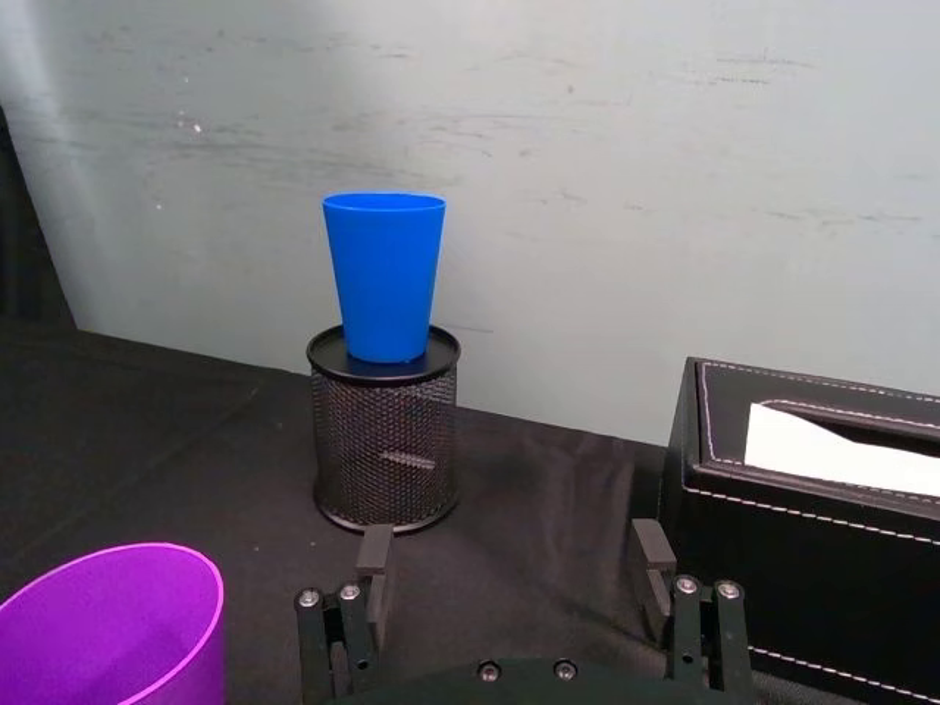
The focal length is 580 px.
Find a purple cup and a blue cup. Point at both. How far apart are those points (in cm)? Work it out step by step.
Purple cup: pixel (110, 623), depth ≈ 18.8 cm
Blue cup: pixel (385, 276), depth ≈ 28.0 cm
Offset across the image ≈ 14.8 cm
Depth offset = 28.0 - 18.8 = 9.2 cm
Total distance = √(offset across the image² + depth offset²) = √(14.8² + 9.2²) = 17.4 cm
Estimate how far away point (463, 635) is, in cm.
26.3
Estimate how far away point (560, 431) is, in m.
0.44
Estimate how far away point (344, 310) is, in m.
0.30
